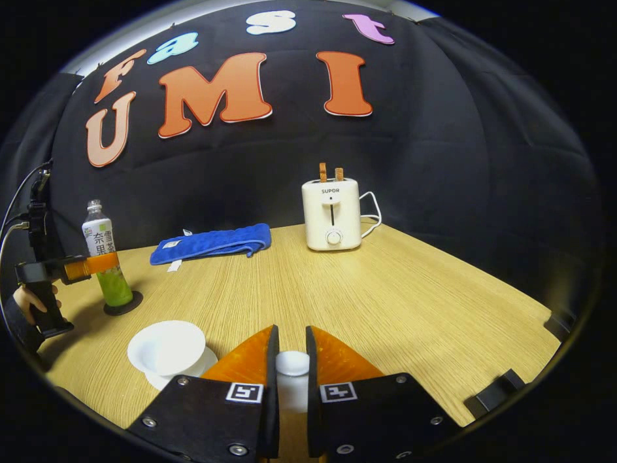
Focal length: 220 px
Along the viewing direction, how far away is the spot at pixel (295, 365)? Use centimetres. 8.7cm
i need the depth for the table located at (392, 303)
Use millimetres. 247mm
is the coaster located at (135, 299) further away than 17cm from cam yes
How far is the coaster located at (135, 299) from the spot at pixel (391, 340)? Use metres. 0.415m
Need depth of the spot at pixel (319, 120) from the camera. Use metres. 0.591m
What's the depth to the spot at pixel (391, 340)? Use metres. 0.181m
